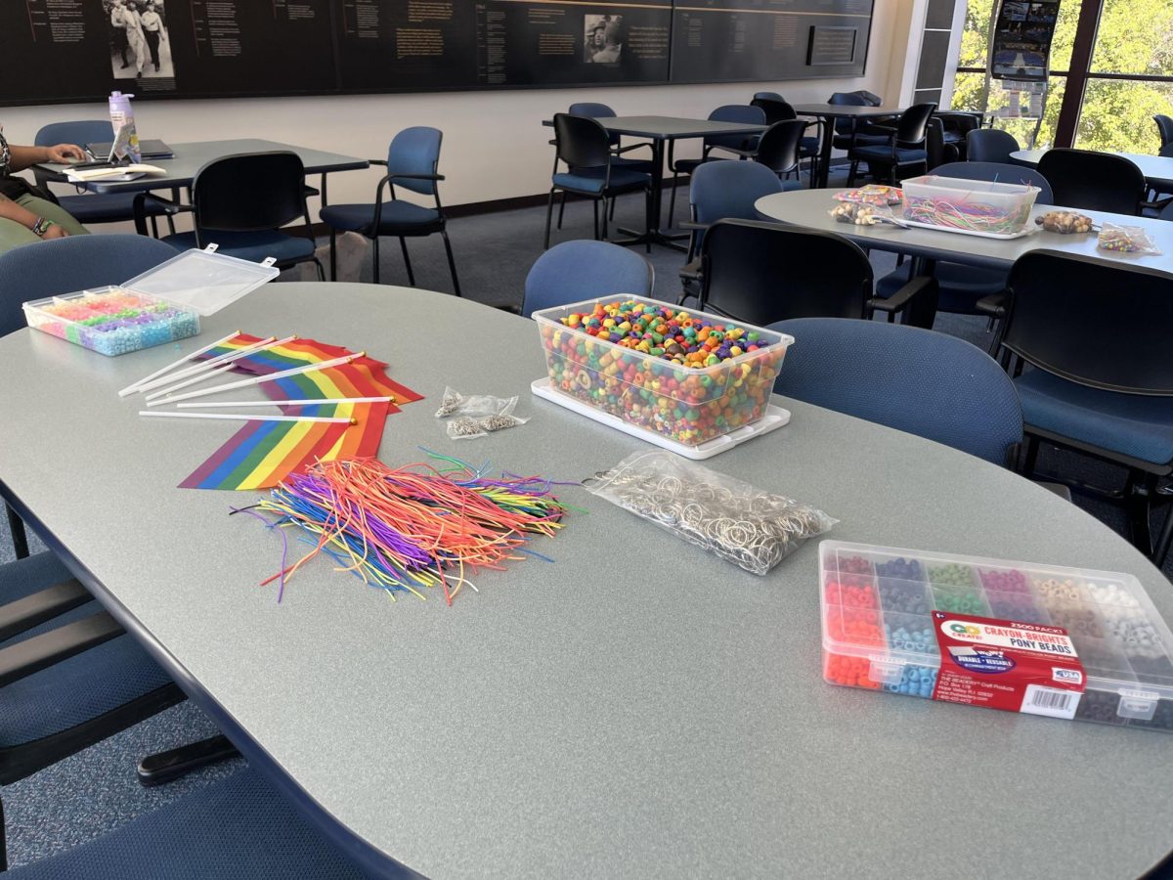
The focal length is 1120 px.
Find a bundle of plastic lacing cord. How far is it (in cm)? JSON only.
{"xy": [411, 521], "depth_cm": 128.1}
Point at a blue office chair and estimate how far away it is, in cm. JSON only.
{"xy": [903, 381], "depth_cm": 172.8}
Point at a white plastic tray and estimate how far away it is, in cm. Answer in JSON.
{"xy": [661, 440], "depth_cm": 147.2}
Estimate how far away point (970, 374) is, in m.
1.668
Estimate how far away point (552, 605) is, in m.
1.175
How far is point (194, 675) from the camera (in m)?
1.086
